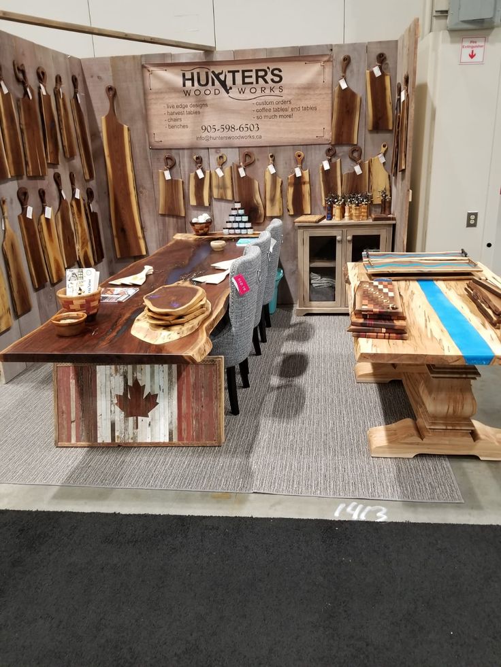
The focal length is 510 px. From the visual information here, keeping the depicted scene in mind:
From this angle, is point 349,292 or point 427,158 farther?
point 427,158

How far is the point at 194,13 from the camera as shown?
430 cm

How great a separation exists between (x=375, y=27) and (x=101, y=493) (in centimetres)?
406

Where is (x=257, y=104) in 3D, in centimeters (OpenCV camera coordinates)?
(6, -183, 410)

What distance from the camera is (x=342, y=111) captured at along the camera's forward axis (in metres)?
4.03

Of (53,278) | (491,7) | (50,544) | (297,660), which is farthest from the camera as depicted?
(53,278)

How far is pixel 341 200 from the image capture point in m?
4.09

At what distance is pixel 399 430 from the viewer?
2.38 meters

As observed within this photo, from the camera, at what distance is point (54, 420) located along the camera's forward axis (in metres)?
2.52

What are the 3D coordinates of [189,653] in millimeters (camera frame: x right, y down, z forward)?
(-173, 911, 1457)

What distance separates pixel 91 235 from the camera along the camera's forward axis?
4281 mm

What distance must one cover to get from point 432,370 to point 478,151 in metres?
1.88

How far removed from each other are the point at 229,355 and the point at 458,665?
5.04 ft

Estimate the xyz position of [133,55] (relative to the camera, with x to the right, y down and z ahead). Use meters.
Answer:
(-0.94, -2.23, 4.11)

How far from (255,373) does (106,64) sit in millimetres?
2827

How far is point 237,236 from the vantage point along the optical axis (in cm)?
400

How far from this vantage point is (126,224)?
451 centimetres

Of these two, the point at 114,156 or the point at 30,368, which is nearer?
the point at 30,368

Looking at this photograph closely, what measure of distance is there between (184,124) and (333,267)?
170cm

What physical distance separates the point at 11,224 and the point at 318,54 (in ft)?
8.50

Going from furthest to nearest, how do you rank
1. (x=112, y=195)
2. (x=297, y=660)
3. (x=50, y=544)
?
(x=112, y=195) → (x=50, y=544) → (x=297, y=660)

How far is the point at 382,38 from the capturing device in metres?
4.15

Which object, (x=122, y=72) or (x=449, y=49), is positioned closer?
(x=449, y=49)
